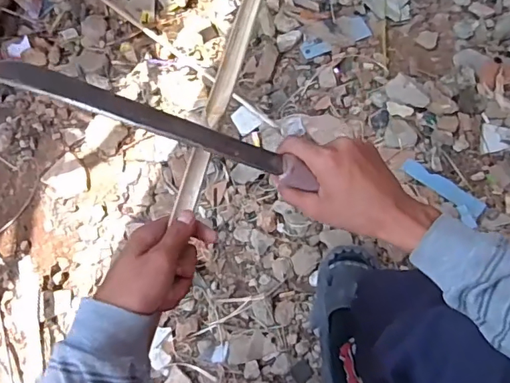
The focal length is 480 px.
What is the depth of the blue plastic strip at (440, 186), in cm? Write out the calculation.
Endpoints: (404, 162), (481, 218)
Physical size ≈ 21.7 cm
Size in the image = √((481 − 404)² + (218 − 162)²) = 95 px
Depth = focal length × physical size ÷ size in the image = 480 × 21.7 ÷ 95 = 109.6 cm
